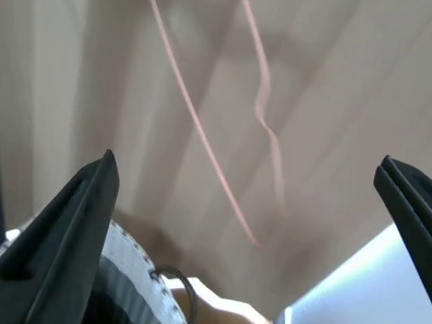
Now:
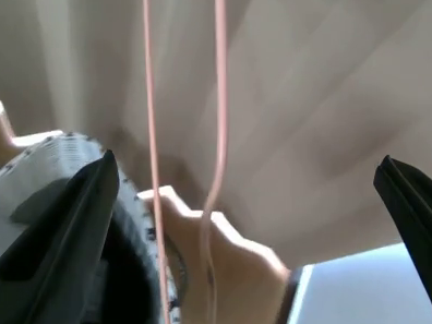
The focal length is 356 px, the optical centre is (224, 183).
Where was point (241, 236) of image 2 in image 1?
[219, 297]
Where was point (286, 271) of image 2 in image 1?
[268, 323]
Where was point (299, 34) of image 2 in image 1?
[249, 93]
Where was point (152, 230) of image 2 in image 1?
[154, 271]
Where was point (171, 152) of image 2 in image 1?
[151, 219]
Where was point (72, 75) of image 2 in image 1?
[62, 160]
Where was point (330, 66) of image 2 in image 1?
[274, 112]
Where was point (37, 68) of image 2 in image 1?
[28, 159]
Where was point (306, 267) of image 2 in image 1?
[285, 312]
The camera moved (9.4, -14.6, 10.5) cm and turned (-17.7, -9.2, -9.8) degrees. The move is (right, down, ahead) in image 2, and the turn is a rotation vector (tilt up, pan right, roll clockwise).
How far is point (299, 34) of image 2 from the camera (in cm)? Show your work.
Match in image 1: (249, 93)
Lens distortion: small
Without the rotation = (249, 93) rotated by (17.7, 9.2, 9.8) degrees = (344, -31)
Parallax in y = -31 - 34 = -65 px
Pixels from centre = -31 - 183 = -214 px
Depth = (focal length * move down - pixels from centre * move ahead) / parallax = (356 * (-14.6) - (-214) * 10.5) / (-65) = (-5197.6 - (-2247)) / (-65) = -2950.6 / (-65) = 45.4 cm
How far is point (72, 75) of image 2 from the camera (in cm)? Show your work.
Match in image 1: (62, 160)
Lens distortion: small
Without the rotation = (62, 160) rotated by (17.7, 9.2, 9.8) degrees = (133, 25)
Parallax in x = 133 - 72 = 61 px
Pixels from centre = 133 - 224 = -91 px
Depth = (focal length * move right - pixels from centre * move ahead) / parallax = (356 * 9.4 - (-91) * 10.5) / 61 = (3346.4 - (-955.5)) / 61 = 4301.9 / 61 = 70.5 cm
